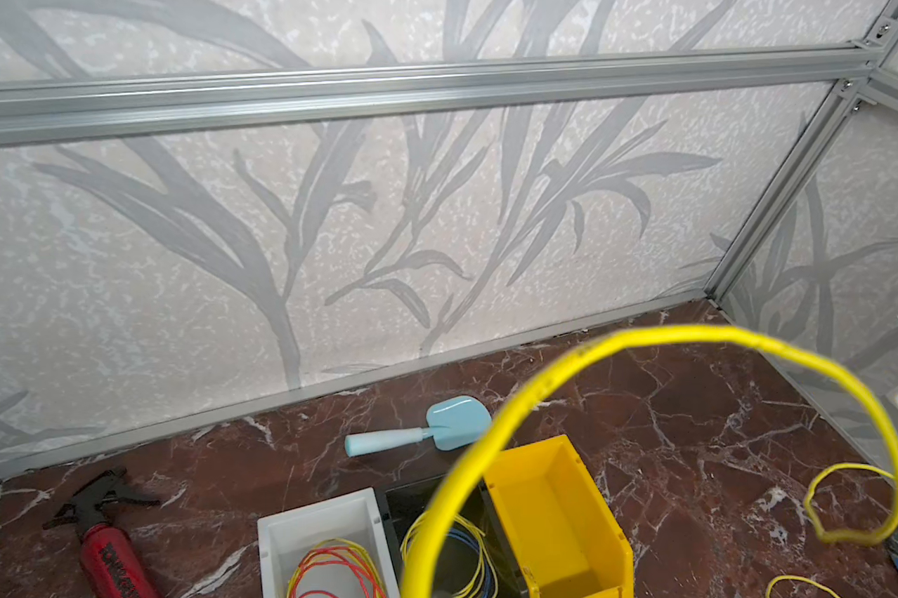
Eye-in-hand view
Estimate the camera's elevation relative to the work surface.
around 0.558 meters
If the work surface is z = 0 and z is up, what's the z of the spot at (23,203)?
around 0.303 meters
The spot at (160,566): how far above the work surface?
around 0.000 meters
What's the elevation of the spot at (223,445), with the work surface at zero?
around 0.000 meters
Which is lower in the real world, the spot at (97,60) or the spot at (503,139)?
the spot at (503,139)
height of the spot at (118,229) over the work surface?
around 0.265 meters
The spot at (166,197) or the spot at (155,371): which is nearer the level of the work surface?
the spot at (155,371)
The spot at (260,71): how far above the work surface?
around 0.395 meters
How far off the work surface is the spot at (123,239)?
around 0.254 meters
